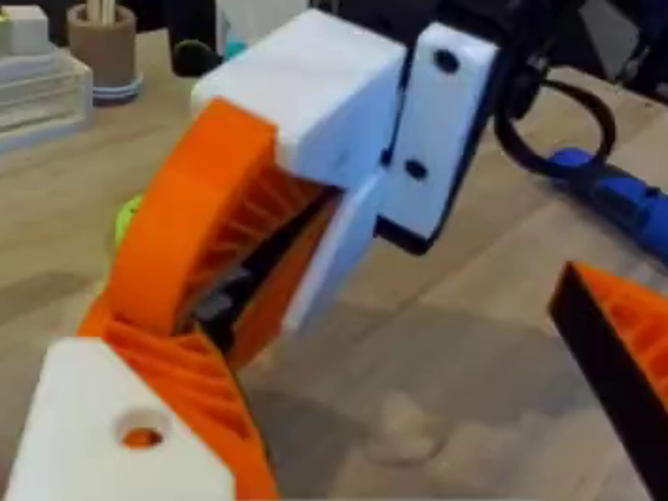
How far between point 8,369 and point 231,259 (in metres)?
0.232

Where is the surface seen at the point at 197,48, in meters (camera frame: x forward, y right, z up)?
(0.334, -0.067, 0.099)

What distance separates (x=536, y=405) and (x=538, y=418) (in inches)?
0.41

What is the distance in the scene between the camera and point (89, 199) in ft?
1.559

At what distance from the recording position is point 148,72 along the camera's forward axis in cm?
67.2

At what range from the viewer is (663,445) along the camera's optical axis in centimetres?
13.6

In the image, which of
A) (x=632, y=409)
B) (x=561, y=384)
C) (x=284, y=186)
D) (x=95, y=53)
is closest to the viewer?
(x=632, y=409)

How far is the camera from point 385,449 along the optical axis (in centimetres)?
36.5

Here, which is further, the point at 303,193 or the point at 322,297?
the point at 322,297

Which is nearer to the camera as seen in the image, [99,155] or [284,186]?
[284,186]

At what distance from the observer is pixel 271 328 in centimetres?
21.1

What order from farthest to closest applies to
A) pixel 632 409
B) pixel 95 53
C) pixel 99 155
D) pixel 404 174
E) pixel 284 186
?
pixel 95 53
pixel 99 155
pixel 404 174
pixel 284 186
pixel 632 409

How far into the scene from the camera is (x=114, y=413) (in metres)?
0.156

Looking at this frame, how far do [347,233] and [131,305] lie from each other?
8.1cm

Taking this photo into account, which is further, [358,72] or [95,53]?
[95,53]

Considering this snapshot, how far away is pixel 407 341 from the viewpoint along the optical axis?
0.439 meters

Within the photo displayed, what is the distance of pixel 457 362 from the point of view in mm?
436

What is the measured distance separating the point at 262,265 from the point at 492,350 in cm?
29.7

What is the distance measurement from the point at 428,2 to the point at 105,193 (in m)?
0.359

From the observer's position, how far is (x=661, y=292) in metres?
0.562

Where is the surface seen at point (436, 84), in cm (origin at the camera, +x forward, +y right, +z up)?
(18.9, 2.6, 4.4)

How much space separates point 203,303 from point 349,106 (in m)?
0.060

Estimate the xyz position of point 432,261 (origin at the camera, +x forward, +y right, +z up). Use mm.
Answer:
(519, 70, -8)
